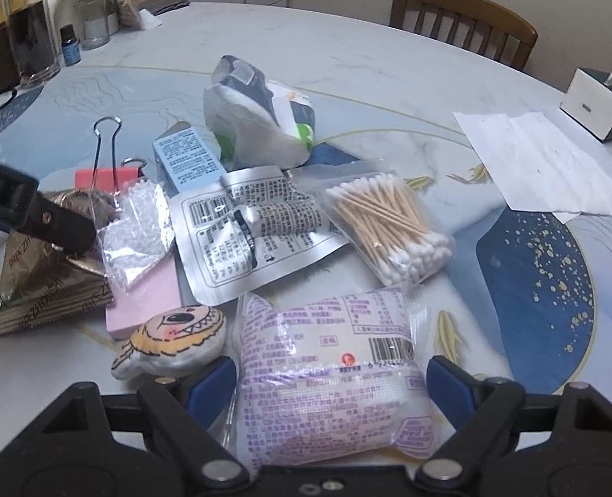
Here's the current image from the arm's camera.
Query: Say how far point column 577, row 420 is from point column 253, row 428. (Unit: cm) Answer in JSON.
Result: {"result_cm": 9.8}
Query: Tell me how much more distant point column 109, row 4 is than point column 453, row 332. (Unit: cm) Answer in JSON.
Result: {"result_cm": 25.1}
Query: Which one is less deep in the scene, point column 577, row 420 or point column 510, row 339? Answer in JSON.
Result: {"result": "point column 577, row 420"}
Query: Identify the one closer to the camera: point column 355, row 164 or point column 345, row 228. Answer in JSON.
Result: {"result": "point column 345, row 228"}
